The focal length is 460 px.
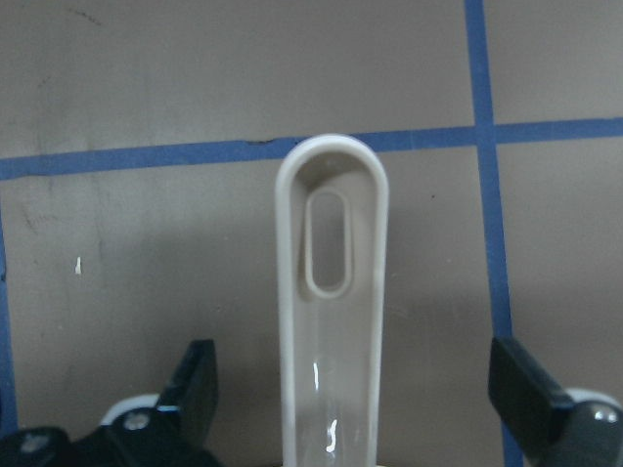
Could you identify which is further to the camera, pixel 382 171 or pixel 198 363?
pixel 382 171

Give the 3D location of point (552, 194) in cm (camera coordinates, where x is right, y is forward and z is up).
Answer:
(12.0, 22.5, 1.9)

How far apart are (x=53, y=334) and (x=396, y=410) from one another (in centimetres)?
16.6

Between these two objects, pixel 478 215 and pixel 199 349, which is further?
pixel 478 215

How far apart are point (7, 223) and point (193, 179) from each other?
0.288 ft

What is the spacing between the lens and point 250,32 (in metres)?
0.221

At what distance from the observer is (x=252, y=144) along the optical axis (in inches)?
8.65

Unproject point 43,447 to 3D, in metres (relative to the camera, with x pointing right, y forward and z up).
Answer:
(-0.052, 0.088, -0.041)

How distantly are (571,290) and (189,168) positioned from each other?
0.645ft

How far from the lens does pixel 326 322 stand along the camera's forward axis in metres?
0.220

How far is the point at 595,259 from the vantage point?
0.740ft

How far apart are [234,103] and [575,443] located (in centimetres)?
19.1

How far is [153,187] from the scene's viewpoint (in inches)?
8.55

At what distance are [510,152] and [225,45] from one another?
0.488 feet

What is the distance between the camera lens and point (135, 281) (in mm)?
216

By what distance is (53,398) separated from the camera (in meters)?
0.214

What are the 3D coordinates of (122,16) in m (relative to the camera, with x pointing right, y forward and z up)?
(-0.090, 0.218, 0.104)

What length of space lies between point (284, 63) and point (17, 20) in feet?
0.416

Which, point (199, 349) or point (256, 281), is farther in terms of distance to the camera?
point (256, 281)

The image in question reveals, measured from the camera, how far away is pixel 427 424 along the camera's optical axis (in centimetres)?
22.1

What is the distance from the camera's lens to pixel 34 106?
0.707 ft
